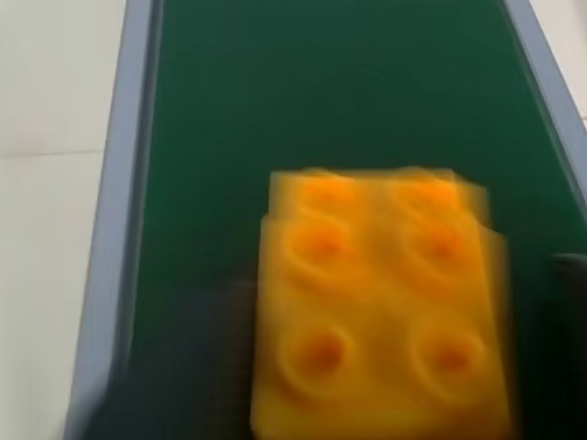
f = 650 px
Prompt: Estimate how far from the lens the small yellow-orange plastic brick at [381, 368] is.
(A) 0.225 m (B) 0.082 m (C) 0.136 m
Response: (B) 0.082 m

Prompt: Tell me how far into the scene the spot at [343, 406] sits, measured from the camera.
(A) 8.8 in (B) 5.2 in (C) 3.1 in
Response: (C) 3.1 in

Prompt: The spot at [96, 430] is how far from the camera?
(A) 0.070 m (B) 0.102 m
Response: (A) 0.070 m

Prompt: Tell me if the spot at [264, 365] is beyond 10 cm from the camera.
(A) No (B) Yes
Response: (A) No

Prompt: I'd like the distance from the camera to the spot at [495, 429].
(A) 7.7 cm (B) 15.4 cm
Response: (A) 7.7 cm

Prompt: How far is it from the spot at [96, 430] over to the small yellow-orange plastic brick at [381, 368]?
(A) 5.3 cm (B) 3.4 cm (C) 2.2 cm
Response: (B) 3.4 cm

